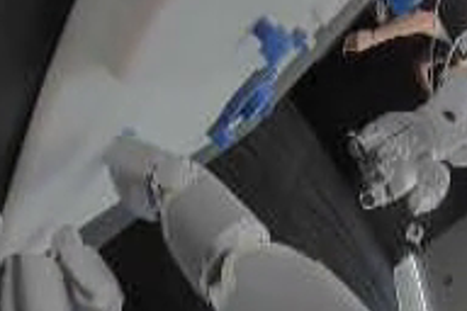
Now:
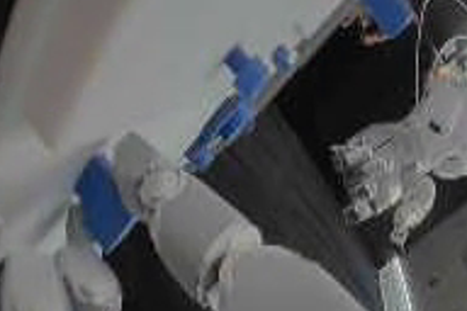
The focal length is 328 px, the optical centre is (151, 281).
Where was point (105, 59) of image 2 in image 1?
[164, 9]
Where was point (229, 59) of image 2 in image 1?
[257, 27]
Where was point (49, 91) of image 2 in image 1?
[113, 35]
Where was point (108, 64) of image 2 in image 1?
[165, 14]
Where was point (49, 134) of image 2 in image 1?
[111, 72]
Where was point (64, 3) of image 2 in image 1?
out of view
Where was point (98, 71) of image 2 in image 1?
[157, 19]
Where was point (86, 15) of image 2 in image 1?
out of view
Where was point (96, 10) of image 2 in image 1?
out of view
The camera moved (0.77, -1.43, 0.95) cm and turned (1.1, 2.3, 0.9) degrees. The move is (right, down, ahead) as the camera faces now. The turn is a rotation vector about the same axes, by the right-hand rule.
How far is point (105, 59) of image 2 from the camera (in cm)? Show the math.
Match in image 1: (164, 9)
Lens distortion: too large to triangulate
Depth ≈ 5.4 cm
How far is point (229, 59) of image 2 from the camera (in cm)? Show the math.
Match in image 1: (257, 27)
Lens distortion: too large to triangulate
Depth ≈ 11.1 cm
